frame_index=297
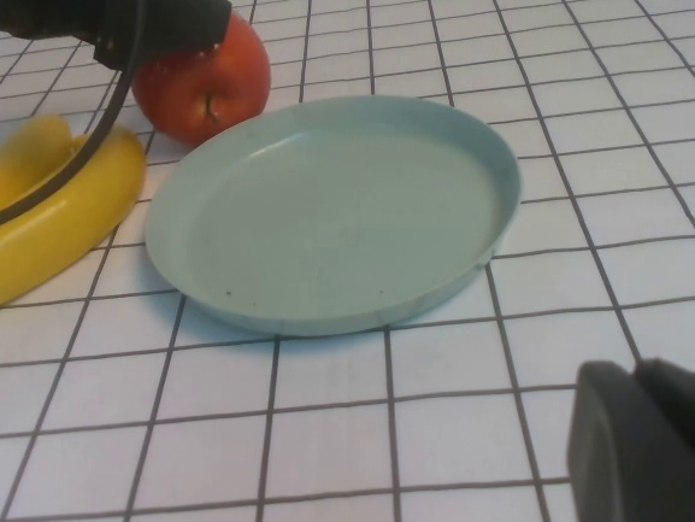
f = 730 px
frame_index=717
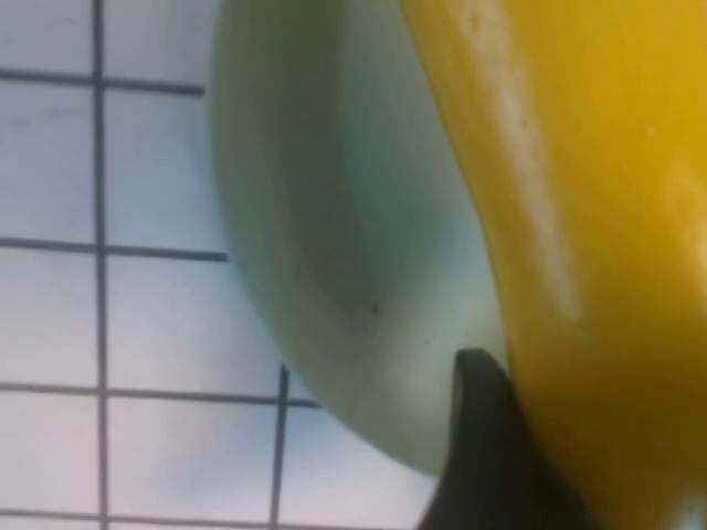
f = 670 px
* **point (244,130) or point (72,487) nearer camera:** Point (244,130).
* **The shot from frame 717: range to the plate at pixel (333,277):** 7 in.
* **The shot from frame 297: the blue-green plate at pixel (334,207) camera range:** 16 in.
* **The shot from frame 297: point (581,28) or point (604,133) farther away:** Point (581,28).
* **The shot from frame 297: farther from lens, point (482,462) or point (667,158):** Point (667,158).
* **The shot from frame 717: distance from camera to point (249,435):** 8 in.
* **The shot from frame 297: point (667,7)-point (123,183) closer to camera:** Point (123,183).
